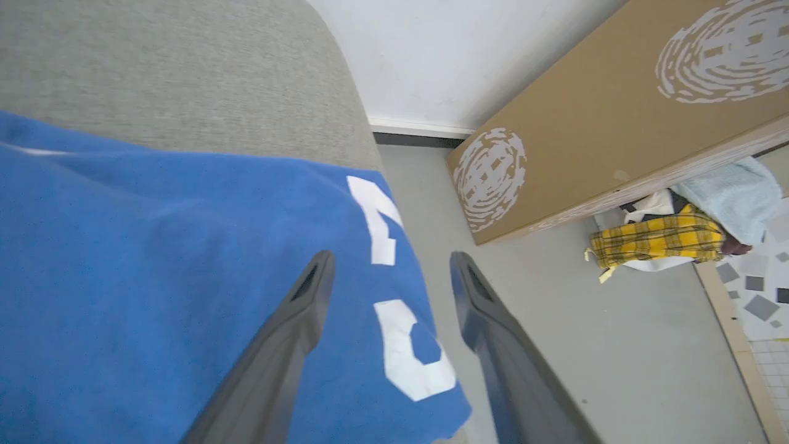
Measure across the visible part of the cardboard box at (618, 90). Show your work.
Physical span ≈ 24.0 cm
Edge pixels: (594, 30), (656, 181)
Span in pixels = √((656 − 594)² + (181 − 30)²) = 163 px
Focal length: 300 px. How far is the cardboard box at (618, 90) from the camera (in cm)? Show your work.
Distance from the camera = focal length × physical span ÷ span in pixels = 300 × 24.0 ÷ 163 = 44.2 cm
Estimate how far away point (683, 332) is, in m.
0.995
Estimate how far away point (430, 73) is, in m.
0.532
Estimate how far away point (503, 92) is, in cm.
63.7
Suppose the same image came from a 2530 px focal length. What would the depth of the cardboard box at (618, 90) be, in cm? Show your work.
Distance from the camera = focal length × physical span ÷ span in pixels = 2530 × 24.0 ÷ 163 = 372.5 cm
